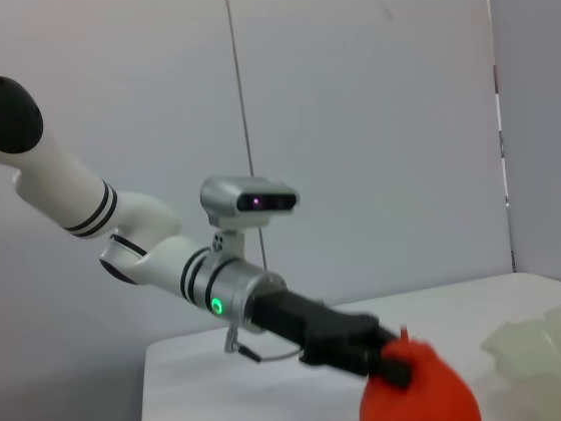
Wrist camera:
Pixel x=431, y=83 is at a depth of 94 cm.
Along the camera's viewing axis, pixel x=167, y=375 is 72 cm out.
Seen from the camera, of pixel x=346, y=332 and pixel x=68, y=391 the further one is pixel x=68, y=391.
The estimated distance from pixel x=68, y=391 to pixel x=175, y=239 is 37 cm.
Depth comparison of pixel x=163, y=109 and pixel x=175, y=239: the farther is pixel x=163, y=109.
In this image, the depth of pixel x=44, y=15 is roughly 81 cm.
